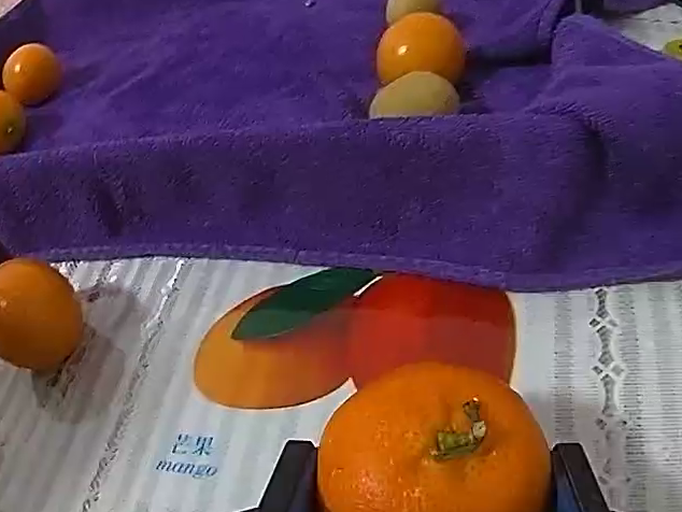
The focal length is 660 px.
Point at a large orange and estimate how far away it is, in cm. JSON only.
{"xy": [434, 460], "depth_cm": 9.7}
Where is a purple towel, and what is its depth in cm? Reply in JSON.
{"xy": [583, 140], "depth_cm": 15.5}
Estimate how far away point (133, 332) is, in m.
0.177
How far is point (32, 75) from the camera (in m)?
0.272
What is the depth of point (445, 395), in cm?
10.6
